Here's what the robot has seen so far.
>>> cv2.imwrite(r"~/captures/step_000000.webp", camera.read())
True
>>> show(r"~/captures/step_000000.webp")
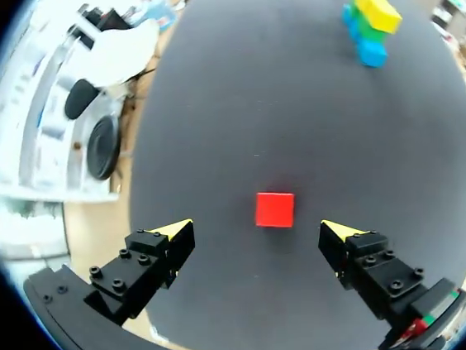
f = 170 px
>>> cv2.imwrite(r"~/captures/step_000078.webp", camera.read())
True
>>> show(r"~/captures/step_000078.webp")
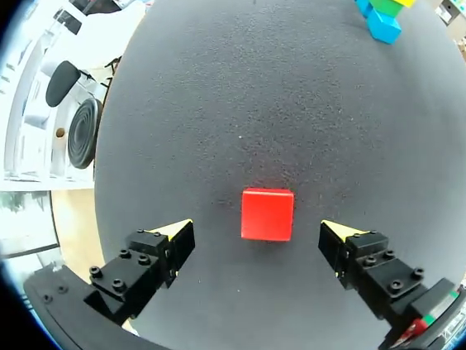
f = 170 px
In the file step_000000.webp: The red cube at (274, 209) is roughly 3.4 centimeters across.
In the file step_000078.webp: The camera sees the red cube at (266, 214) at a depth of 10.3 centimeters.
